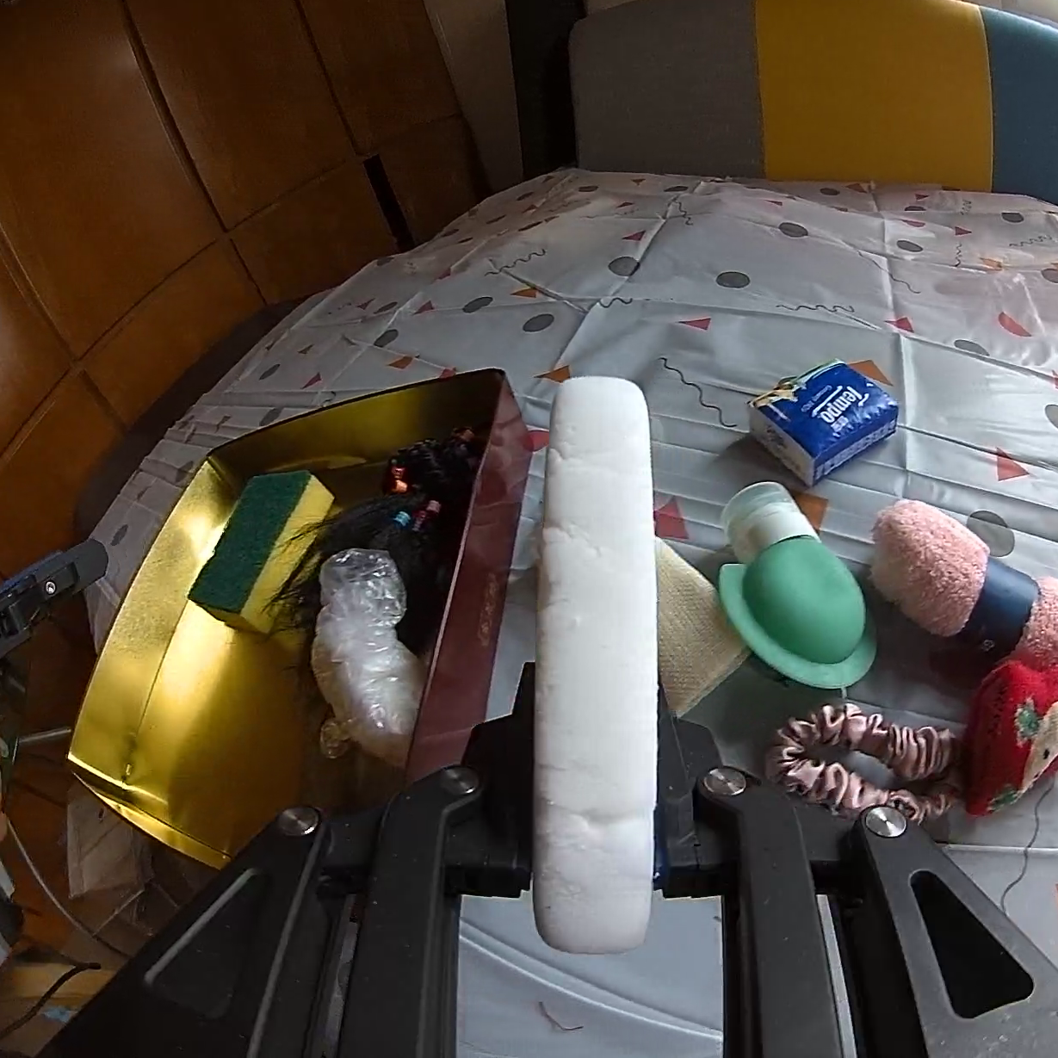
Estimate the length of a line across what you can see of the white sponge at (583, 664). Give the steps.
True span ≈ 1.7 cm
Opposite edges: (537, 664), (656, 665)
Apparent span = √((656 − 537)² + (665 − 664)²) = 119 px
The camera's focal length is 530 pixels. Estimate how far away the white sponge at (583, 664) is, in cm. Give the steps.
Depth = focal length × true span ÷ apparent span = 530 × 1.7 ÷ 119 = 7.6 cm
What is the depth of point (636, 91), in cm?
68.7
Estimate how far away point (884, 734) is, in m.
0.160
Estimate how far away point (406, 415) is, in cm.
31.8
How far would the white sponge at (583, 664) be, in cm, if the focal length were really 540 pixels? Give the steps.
Depth = focal length × true span ÷ apparent span = 540 × 1.7 ÷ 119 = 7.7 cm
